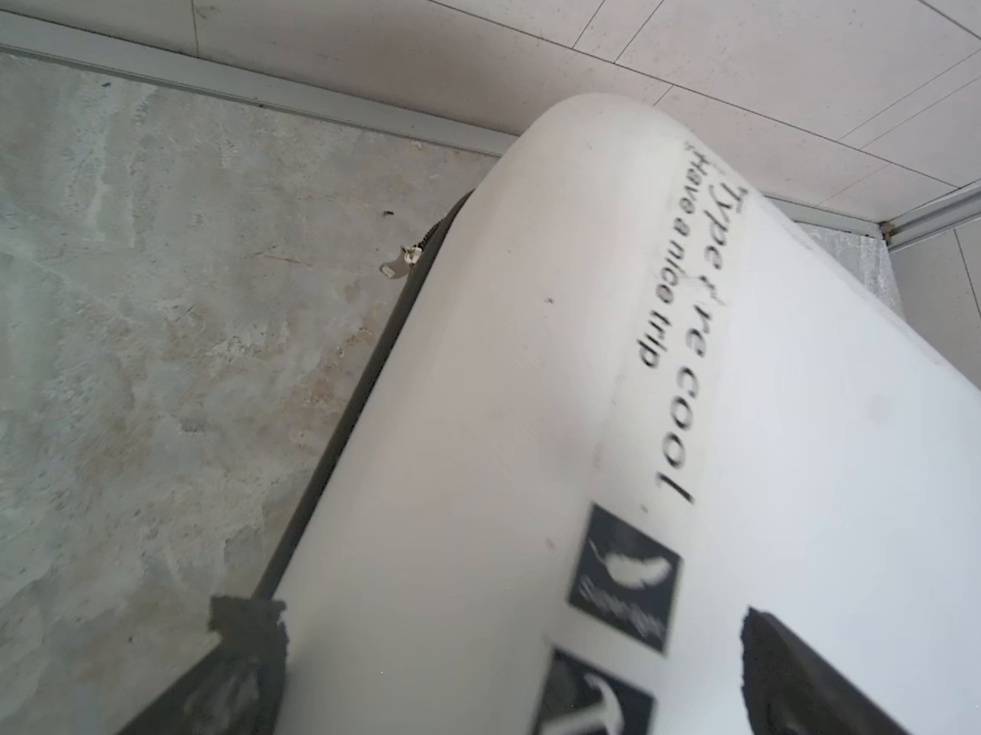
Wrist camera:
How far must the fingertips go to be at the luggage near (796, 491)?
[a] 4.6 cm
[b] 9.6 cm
b
